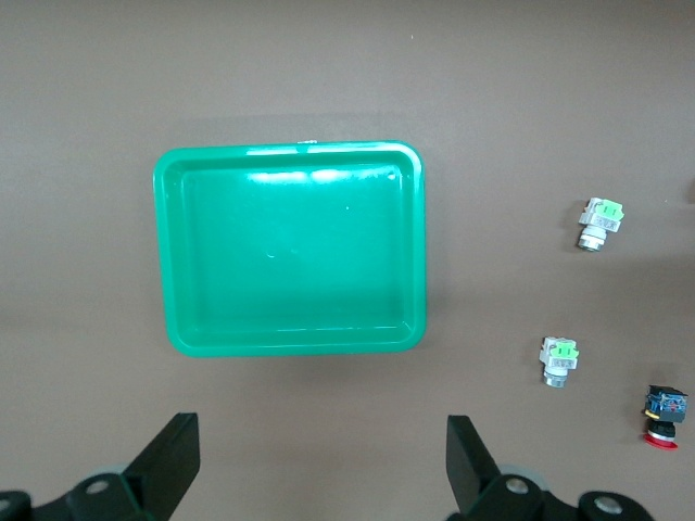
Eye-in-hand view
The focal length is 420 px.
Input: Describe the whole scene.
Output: A shiny green rectangular tray with rounded corners lies empty on a flat grey-brown surface. To its right are two small white parts with light green areas and one dark part with a red rim at its base. Two black gripper fingers reach in from the bottom of the view.
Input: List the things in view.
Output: Green tray, two white-and-green parts, one dark part with red, two black gripper fingers
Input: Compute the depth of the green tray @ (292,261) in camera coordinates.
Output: 55.5 centimetres
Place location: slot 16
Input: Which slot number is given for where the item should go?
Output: Slot 16
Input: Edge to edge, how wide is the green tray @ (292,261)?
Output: 33.5 centimetres
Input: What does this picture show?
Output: It shows an empty green tray on a plain grey-brown surface, with three small parts to its right and two black gripper fingers at the bottom edge.
